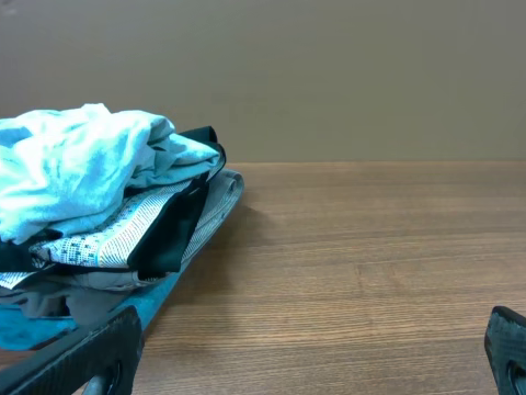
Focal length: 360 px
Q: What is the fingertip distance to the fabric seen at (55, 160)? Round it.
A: 25 centimetres
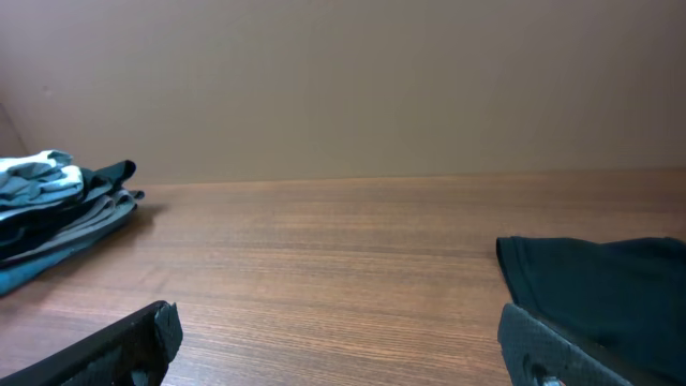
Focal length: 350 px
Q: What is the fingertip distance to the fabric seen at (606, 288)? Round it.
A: 34 centimetres
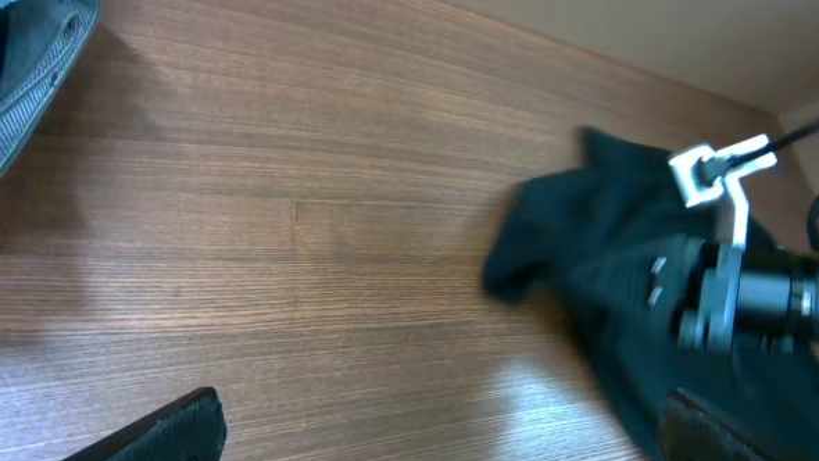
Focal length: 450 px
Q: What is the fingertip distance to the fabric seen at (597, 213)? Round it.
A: 44 centimetres
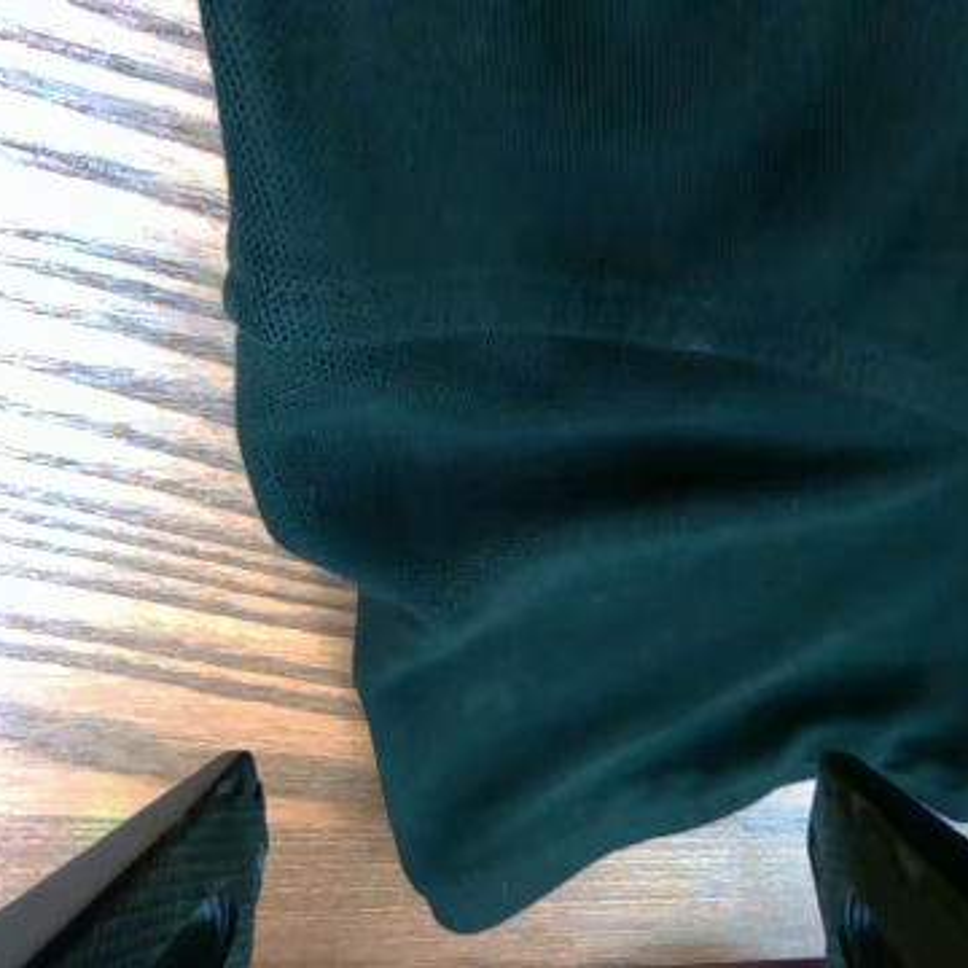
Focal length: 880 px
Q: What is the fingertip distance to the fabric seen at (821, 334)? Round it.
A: 8 centimetres
